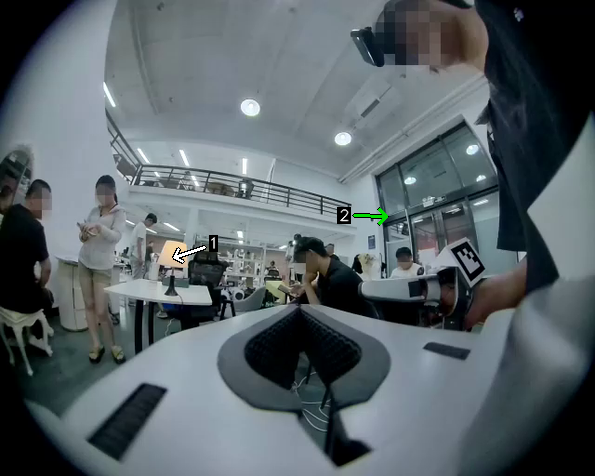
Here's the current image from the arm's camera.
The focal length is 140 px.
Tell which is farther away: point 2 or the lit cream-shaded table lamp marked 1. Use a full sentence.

Of point 2 and the lit cream-shaded table lamp marked 1, the one sitting further away is point 2.

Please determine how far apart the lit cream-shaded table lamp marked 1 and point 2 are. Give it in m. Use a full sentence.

Going straight from the lit cream-shaded table lamp marked 1 to point 2 covers 5.10 m.

